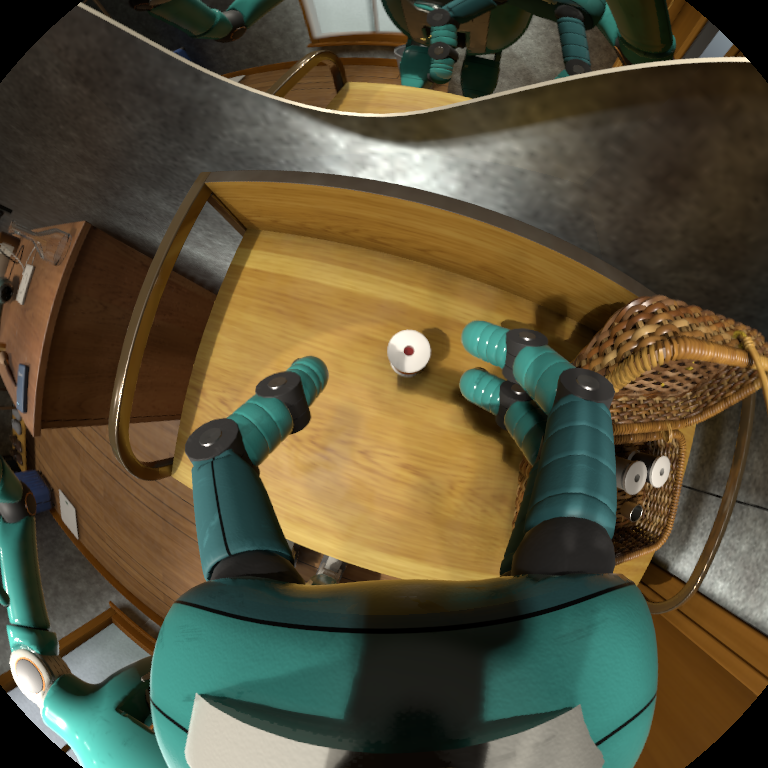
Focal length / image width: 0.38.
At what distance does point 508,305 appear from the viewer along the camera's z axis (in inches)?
8.94

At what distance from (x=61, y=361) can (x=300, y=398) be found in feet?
2.20

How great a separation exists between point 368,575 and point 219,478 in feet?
3.91

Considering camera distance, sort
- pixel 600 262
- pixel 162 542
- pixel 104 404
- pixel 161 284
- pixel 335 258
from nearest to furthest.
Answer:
pixel 600 262 < pixel 161 284 < pixel 335 258 < pixel 104 404 < pixel 162 542

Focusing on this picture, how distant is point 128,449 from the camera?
17.6 cm

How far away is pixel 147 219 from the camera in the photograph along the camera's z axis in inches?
11.85

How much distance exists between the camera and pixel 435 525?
22.2 cm

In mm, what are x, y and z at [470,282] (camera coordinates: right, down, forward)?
(73, -85, 230)

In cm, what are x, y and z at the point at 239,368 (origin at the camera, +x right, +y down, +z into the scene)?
(-12.8, -1.4, 24.0)

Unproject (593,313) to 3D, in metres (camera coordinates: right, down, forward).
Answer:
(0.172, -0.058, 0.194)

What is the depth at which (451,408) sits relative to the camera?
0.23m

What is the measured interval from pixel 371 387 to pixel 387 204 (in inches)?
5.34

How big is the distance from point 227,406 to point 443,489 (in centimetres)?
20.0

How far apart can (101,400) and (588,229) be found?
88.2cm

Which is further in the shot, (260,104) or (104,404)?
(104,404)

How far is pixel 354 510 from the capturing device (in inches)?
8.94

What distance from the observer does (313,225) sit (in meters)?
0.22

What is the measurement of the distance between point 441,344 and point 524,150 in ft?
0.51

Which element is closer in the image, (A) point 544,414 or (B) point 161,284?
(A) point 544,414

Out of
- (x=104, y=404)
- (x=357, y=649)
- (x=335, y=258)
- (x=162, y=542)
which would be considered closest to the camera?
(x=357, y=649)

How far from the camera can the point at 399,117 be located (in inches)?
4.28

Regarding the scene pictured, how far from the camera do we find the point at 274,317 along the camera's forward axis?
0.24 meters

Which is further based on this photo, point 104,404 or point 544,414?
point 104,404
